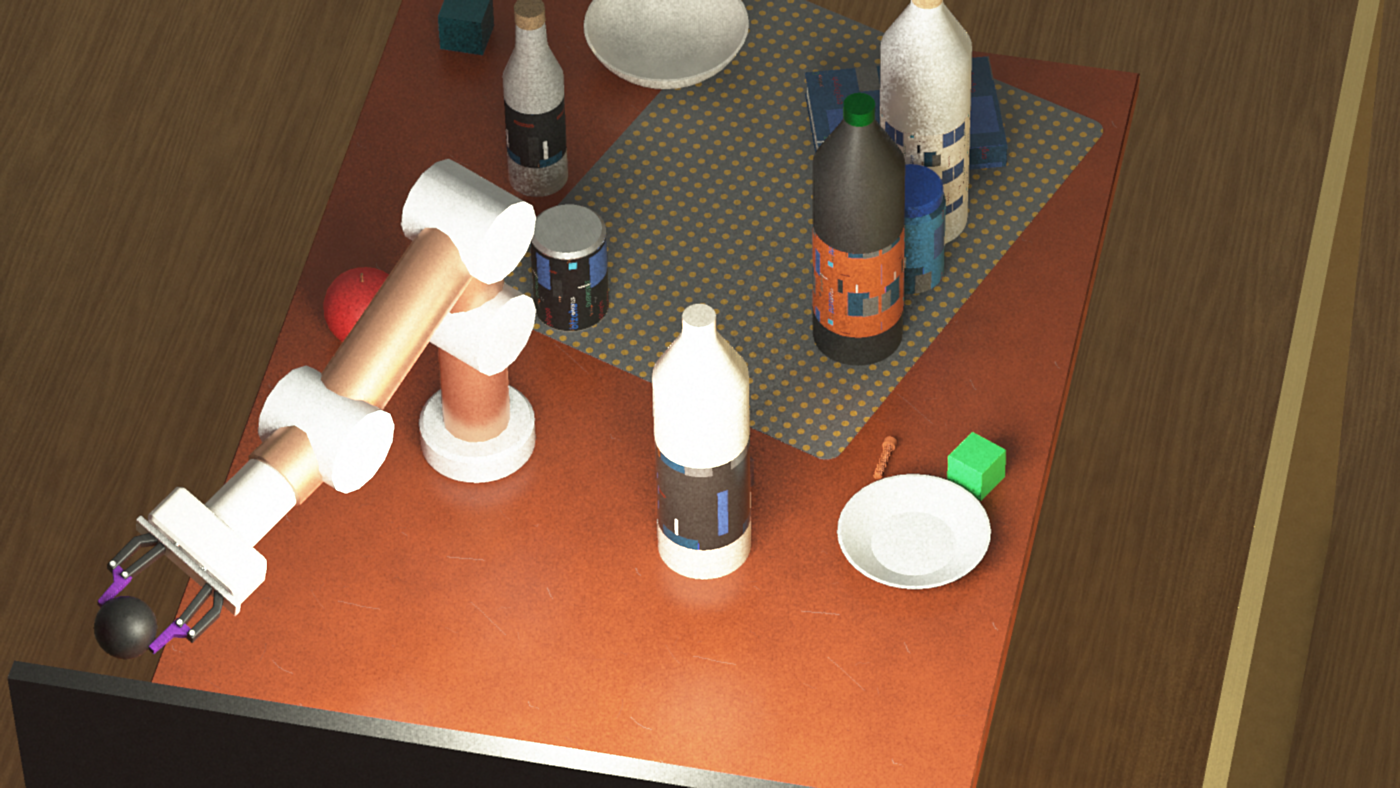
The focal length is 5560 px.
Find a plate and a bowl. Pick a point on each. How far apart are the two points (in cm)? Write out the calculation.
Plate: at (914, 531), depth ~ 525.3 cm
Bowl: at (666, 38), depth ~ 571.9 cm
Offset in the image plane ~ 54.9 cm
Depth offset = 571.9 - 525.3 = 46.6 cm
Straight-line distance = sqrt(offset in the image plane**2 + depth offset**2) = sqrt(54.9**2 + 46.6**2) = 72.0 cm
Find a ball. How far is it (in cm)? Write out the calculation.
Position in the image: (125, 627)
Opposite edges: (94, 627), (156, 627)
Span in the image = 156 - 94 = 62 px
Physical span ~ 5.5 cm
Depth = focal length * physical span / span in the image = 5560 * 5.5 / 62 = 493.2 cm
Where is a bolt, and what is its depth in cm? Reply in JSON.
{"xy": [885, 455], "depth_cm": 531.2}
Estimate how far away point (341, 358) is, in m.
5.073
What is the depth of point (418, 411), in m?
5.374
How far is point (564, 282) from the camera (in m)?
5.386
